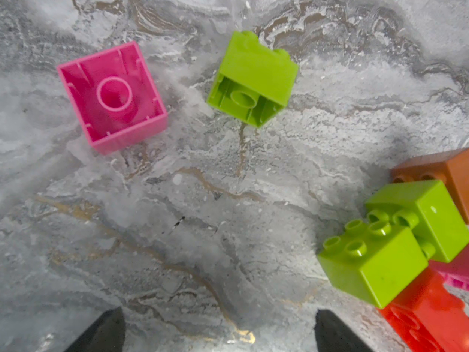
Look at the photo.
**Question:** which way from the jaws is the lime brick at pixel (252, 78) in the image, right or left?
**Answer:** Right

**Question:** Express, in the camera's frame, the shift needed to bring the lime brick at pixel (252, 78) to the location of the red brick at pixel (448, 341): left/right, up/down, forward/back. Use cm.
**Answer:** Right: 8.9 cm, down: 10.6 cm, forward: 0.9 cm

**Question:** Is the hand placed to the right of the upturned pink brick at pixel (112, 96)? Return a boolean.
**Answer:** True

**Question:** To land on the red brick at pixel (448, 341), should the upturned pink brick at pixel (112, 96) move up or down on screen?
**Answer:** Down

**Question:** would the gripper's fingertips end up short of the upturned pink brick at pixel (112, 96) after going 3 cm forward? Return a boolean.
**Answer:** True

